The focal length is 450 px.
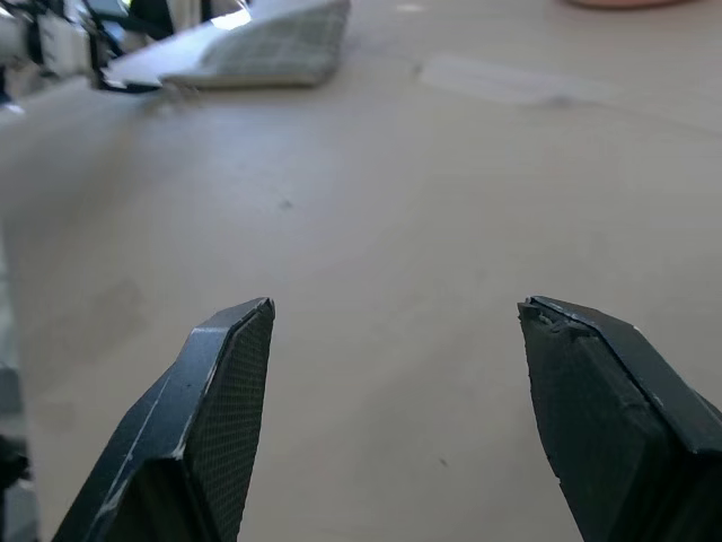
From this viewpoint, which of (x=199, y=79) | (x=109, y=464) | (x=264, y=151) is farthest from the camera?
(x=199, y=79)

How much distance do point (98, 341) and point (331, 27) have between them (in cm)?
38.0

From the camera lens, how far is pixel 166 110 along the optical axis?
0.501 metres

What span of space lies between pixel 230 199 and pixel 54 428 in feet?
0.573

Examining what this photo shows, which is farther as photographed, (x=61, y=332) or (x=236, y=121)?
(x=236, y=121)

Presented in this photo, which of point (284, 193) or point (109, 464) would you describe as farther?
point (284, 193)

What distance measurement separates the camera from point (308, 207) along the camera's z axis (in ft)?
0.937

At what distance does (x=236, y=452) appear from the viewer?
7.1 centimetres

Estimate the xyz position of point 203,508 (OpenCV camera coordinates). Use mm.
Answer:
(-21, 33, 60)

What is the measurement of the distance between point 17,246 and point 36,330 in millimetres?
126

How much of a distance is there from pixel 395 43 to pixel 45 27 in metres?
0.358

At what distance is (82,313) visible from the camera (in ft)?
0.876

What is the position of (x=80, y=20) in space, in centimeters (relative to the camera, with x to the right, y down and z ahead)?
(-28.5, -26.0, 45.6)

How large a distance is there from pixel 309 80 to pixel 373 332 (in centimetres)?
32.8

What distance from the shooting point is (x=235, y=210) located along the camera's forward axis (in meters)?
0.304

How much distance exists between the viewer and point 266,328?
0.318ft

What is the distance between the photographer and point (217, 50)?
1.698ft

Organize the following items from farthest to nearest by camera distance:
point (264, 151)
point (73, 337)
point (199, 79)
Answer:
point (199, 79)
point (264, 151)
point (73, 337)

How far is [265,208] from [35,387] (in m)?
0.164

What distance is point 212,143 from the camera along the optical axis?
0.400m

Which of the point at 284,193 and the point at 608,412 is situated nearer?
the point at 608,412

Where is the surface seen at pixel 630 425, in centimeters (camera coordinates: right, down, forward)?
(3.8, 2.1, 6.0)

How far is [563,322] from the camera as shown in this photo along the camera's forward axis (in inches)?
3.18
